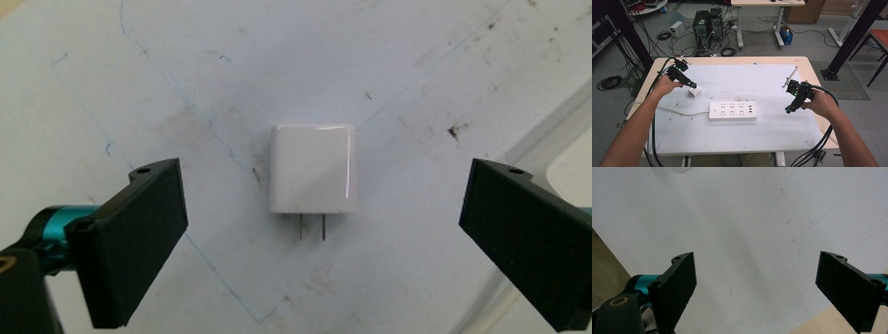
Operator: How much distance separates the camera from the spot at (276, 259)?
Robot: Maybe 0.183 m.
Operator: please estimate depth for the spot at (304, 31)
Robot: Looks like 0.197 m.
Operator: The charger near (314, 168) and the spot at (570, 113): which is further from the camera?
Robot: The spot at (570, 113) is the more distant one.
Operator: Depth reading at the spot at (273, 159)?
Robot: It's roughly 0.167 m from the lens.
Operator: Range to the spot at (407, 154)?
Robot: Maybe 0.189 m.
